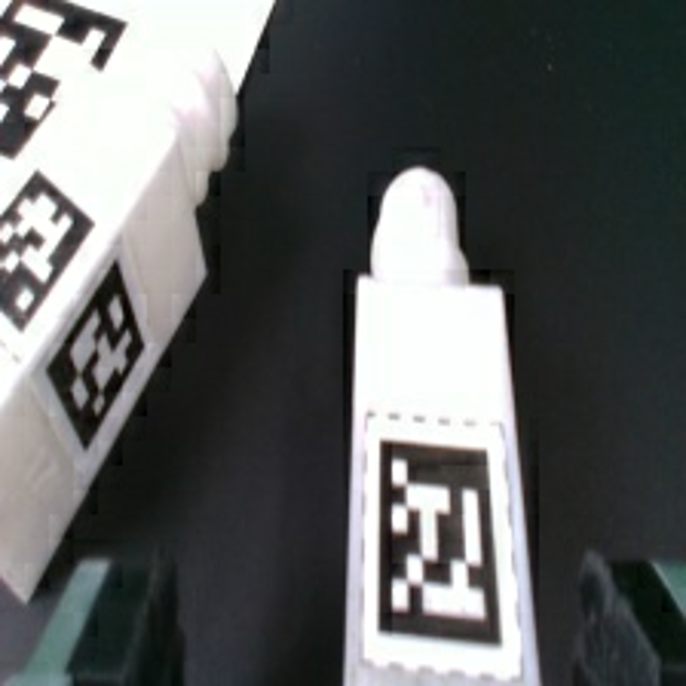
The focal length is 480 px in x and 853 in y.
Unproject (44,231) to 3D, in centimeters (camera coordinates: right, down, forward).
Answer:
(-7.1, -1.4, 11.4)

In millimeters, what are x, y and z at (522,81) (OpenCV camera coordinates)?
(64, -53, 179)

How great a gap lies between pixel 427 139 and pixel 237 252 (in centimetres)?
6.9

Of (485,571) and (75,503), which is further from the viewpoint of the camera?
(75,503)

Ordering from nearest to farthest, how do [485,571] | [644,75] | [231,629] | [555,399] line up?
[485,571] < [231,629] < [555,399] < [644,75]

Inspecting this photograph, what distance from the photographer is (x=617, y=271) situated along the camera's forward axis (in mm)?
149

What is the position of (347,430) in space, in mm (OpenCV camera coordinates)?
(0, 14, 130)

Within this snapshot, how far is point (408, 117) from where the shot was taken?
172 mm

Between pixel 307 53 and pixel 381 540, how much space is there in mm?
127

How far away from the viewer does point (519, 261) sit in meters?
0.150

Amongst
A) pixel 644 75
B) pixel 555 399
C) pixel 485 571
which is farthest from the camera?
pixel 644 75

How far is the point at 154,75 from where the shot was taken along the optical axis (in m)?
0.135

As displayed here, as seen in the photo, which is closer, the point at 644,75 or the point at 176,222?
the point at 176,222

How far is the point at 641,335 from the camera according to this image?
0.141 m

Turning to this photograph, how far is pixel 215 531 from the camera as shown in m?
0.120

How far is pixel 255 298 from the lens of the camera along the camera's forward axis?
14.4 centimetres

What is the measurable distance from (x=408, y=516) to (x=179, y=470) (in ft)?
0.215

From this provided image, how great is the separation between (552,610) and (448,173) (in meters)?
0.084

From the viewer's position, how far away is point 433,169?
163 millimetres

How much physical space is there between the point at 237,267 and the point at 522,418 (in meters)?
0.086

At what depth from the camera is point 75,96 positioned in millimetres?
131

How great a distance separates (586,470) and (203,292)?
11.0 cm

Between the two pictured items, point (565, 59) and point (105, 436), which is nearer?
point (105, 436)
